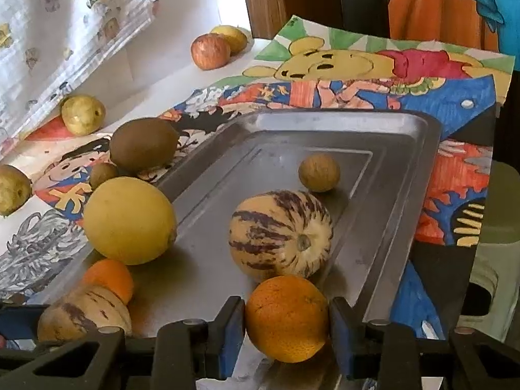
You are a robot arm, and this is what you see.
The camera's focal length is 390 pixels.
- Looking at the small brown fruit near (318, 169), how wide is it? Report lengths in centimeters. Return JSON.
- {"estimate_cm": 2.8}
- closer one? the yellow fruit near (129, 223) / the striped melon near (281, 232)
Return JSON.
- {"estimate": "striped melon"}
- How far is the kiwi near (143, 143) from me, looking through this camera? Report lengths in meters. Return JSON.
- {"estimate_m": 0.319}
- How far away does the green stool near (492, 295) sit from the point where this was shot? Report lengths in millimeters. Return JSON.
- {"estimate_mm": 640}
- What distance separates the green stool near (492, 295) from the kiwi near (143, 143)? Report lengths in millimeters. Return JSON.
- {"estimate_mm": 642}
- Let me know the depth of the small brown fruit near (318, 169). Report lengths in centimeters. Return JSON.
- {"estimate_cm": 25.2}
